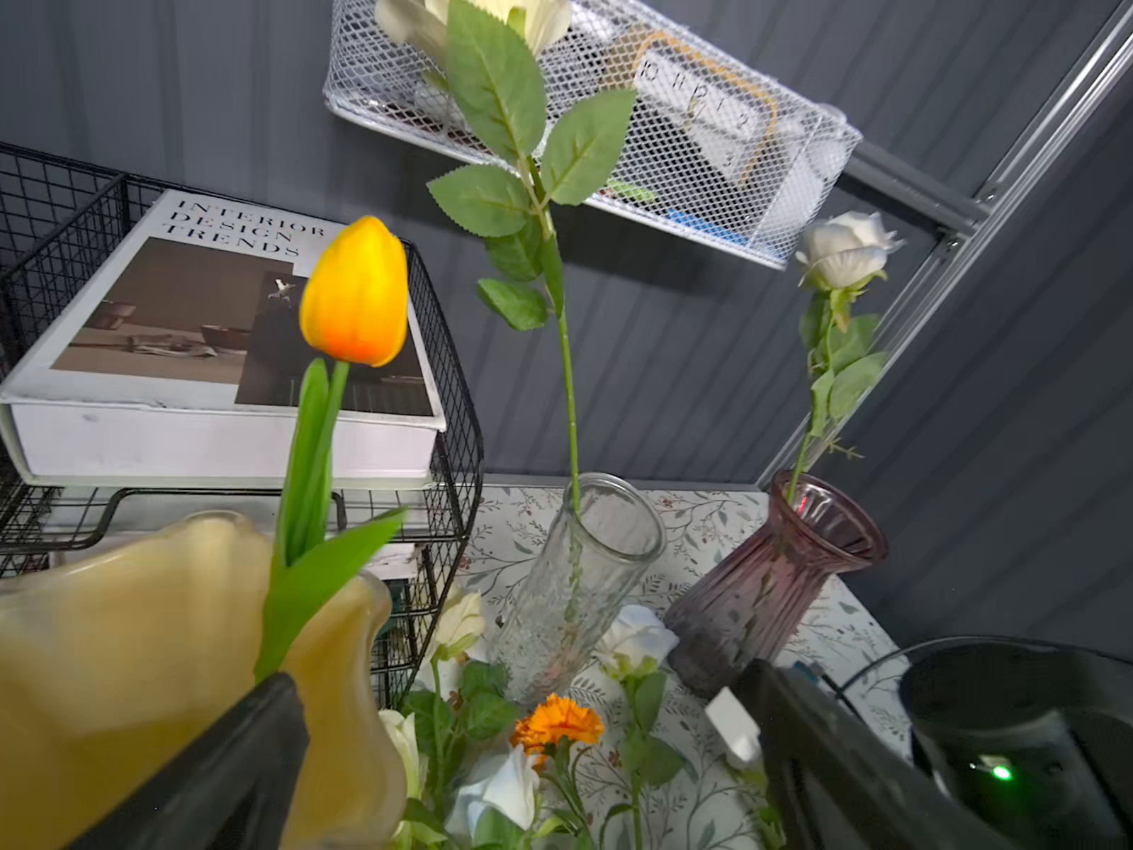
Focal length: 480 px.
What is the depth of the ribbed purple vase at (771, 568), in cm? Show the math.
True span ≈ 22.3 cm
Edge pixels: (669, 662), (849, 498)
Span in the image = √((849 − 669)² + (662 − 498)²) = 244 px
Distance from the camera = focal length × true span / span in the image = 480 × 22.3 / 244 = 43.9 cm
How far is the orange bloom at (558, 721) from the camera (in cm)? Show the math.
True span ≈ 6.6 cm
Edge pixels: (515, 729), (597, 715)
Span in the image = √((597 − 515)² + (729 − 715)²) = 83 px
Distance from the camera = focal length × true span / span in the image = 480 × 6.6 / 83 = 38.2 cm
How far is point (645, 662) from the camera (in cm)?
43.3
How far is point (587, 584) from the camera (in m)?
0.33
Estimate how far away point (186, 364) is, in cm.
21.9
